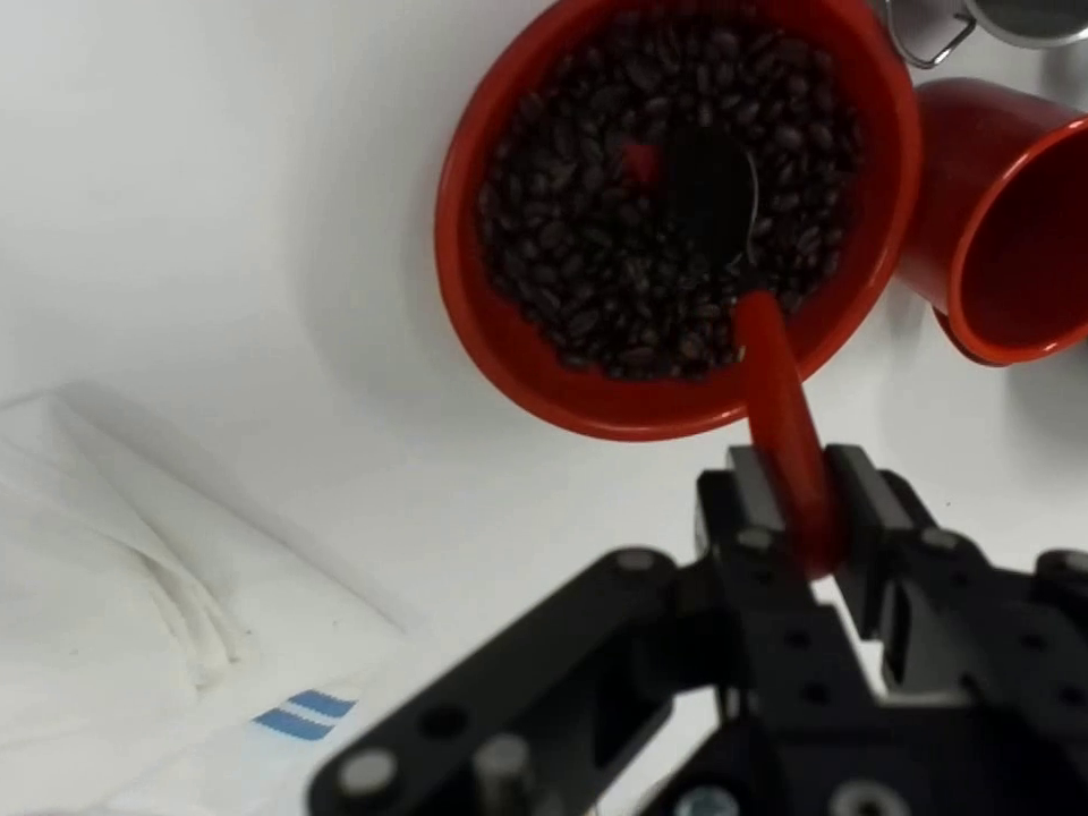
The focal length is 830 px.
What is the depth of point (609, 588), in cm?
11.5
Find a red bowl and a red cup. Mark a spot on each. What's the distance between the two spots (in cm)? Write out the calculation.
Red bowl: pixel (632, 411), depth ≈ 30.1 cm
Red cup: pixel (1045, 217), depth ≈ 31.9 cm
Offset across the image ≈ 17.5 cm
Depth offset = 31.9 − 30.1 = 1.8 cm
Straight-line distance = √(offset across the image² + depth offset²) = √(17.5² + 1.8²) = 17.6 cm
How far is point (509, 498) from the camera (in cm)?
36.8
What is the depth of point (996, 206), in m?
0.331
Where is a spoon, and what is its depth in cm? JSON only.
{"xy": [708, 168], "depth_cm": 28.5}
